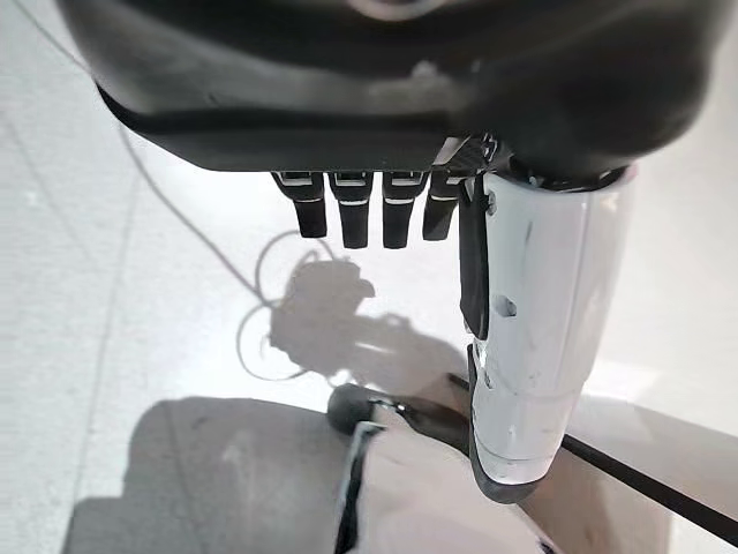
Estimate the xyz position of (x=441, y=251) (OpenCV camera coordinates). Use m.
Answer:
(0.081, -0.025, 0.495)

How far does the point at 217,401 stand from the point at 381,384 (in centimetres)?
18.5

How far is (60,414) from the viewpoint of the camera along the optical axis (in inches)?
15.26

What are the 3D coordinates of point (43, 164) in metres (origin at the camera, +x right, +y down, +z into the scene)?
(-0.379, -0.119, 0.419)

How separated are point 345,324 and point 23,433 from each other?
0.347 metres

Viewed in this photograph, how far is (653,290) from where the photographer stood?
0.523 meters

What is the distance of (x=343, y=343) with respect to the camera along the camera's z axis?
0.451 m

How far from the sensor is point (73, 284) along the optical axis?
0.408 m

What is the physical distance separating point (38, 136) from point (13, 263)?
0.146 meters

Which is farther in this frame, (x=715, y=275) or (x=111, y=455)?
(x=715, y=275)

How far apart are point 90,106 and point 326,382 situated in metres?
0.426

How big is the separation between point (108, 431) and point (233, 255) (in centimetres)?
22.3

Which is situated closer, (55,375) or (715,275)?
(55,375)

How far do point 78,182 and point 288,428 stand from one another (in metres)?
0.366

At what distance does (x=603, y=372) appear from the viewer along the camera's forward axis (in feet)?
1.630

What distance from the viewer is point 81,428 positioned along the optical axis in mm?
389

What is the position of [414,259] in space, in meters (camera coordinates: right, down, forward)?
(0.045, -0.014, 0.487)

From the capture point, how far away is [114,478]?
38.7cm

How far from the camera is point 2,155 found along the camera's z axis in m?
0.413

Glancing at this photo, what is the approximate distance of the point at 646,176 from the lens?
1.813 feet
